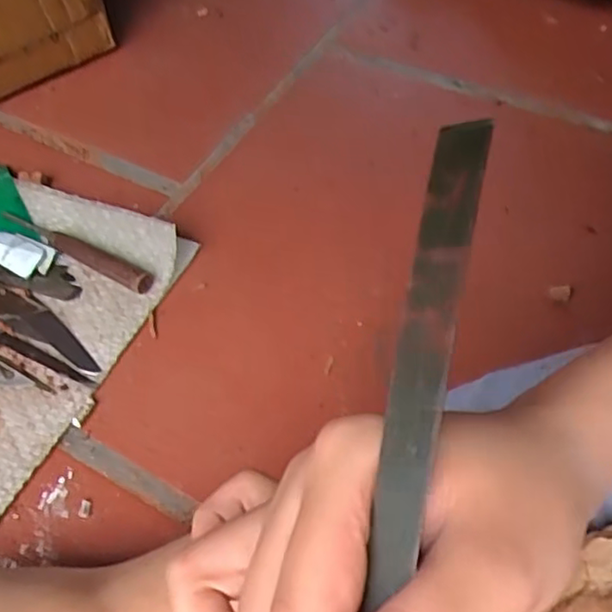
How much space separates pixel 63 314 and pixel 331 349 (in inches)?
9.18

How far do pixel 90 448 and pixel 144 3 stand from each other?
0.611 m

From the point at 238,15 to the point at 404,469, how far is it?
793 mm

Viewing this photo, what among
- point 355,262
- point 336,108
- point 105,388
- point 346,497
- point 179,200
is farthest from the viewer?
point 336,108

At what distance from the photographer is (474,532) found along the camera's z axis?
148 mm

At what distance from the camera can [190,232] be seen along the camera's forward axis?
600 mm

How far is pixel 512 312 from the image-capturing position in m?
0.549

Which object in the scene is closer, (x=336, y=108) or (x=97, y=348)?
(x=97, y=348)

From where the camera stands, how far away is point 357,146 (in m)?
0.680

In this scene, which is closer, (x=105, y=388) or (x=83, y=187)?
(x=105, y=388)

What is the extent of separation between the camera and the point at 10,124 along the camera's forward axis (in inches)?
29.51

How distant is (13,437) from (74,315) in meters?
0.114

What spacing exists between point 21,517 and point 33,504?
0.011m

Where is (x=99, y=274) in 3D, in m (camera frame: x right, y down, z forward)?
(-0.182, -0.028, 0.577)

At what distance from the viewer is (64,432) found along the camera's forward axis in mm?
496

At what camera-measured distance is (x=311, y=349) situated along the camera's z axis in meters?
0.515

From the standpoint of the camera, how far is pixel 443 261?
15.9cm

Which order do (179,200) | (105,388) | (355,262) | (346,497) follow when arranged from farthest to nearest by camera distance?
(179,200) > (355,262) > (105,388) > (346,497)

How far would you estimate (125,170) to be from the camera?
0.667 m

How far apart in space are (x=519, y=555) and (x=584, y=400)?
0.070 meters

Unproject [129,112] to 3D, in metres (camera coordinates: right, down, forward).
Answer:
(-0.206, -0.226, 0.772)

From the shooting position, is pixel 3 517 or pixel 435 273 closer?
pixel 435 273

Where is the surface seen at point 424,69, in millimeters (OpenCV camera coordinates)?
(133, -264, 733)
